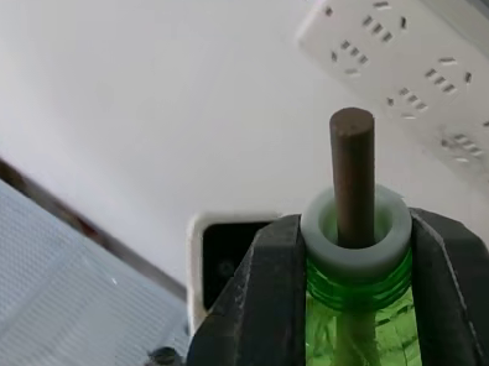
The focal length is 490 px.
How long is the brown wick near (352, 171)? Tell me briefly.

Approximately 0.025 m.

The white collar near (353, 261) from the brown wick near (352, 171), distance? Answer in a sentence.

They're about 0.016 m apart.

